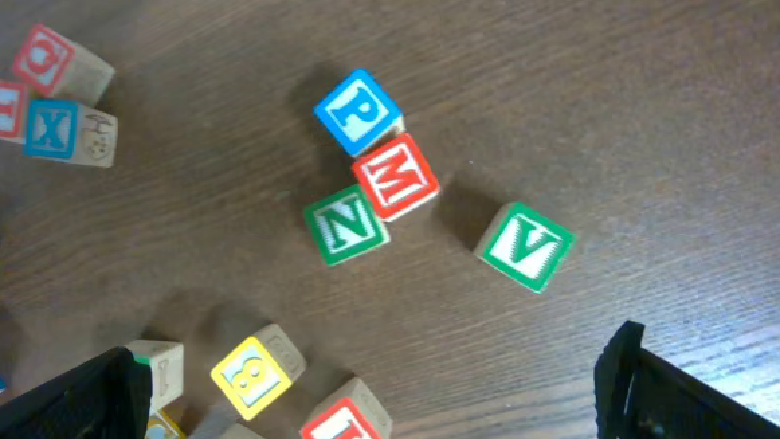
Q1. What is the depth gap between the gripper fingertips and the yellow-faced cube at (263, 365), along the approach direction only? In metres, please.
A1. 0.086 meters.

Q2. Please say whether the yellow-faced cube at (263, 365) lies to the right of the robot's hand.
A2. No.

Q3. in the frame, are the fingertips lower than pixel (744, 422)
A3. No.

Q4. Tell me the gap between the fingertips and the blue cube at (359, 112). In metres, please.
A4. 0.135 meters.

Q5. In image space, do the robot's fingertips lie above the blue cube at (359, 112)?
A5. No.

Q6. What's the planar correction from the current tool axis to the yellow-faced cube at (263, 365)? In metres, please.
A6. Left 0.041 meters, then down 0.079 meters.

